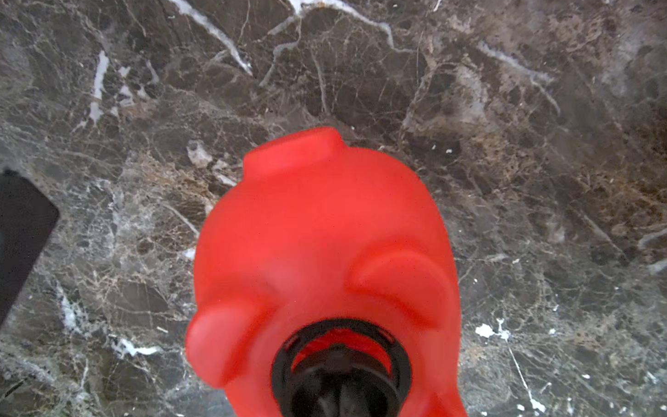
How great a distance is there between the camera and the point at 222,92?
0.622 ft

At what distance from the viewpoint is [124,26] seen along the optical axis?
192 millimetres

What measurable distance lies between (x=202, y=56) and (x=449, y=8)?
0.482 ft

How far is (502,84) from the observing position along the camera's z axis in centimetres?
18.1

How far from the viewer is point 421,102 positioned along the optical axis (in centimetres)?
18.4

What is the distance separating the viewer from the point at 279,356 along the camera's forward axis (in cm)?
9.0

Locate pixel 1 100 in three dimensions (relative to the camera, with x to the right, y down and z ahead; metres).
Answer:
(-0.205, -0.062, 0.197)

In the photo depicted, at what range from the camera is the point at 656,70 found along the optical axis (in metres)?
0.18

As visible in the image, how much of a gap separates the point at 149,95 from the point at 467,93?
0.19 m

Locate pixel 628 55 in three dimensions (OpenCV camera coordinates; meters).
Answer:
(0.169, -0.081, 0.177)

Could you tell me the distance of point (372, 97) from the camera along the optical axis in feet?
0.61

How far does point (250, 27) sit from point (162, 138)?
0.08 metres

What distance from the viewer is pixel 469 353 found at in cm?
18.6

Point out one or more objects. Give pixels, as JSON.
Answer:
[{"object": "red pig", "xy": [319, 234]}]

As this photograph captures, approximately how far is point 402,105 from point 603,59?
0.386 feet
